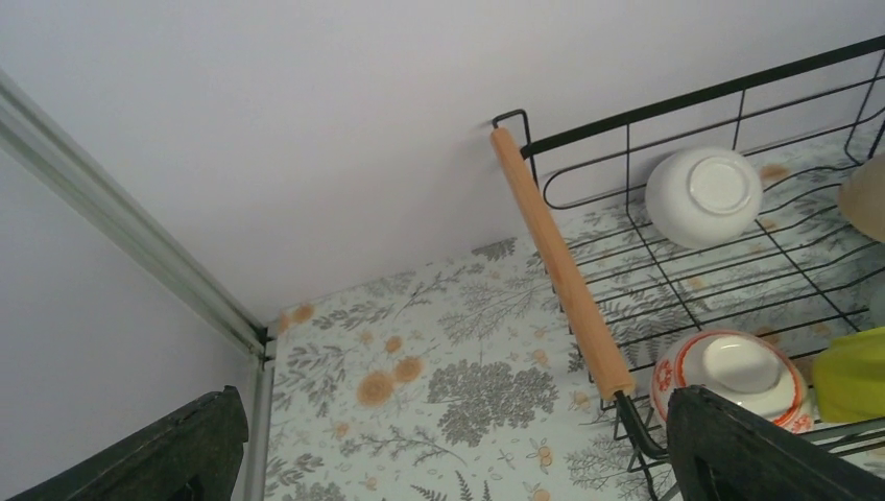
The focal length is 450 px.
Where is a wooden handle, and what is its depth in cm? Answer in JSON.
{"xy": [600, 352], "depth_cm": 24.2}
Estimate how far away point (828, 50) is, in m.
0.45
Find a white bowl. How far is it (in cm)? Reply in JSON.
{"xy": [704, 185], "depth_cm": 44.5}
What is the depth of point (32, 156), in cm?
34.9
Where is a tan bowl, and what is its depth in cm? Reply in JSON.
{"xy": [861, 192], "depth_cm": 42.1}
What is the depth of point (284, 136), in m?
0.41
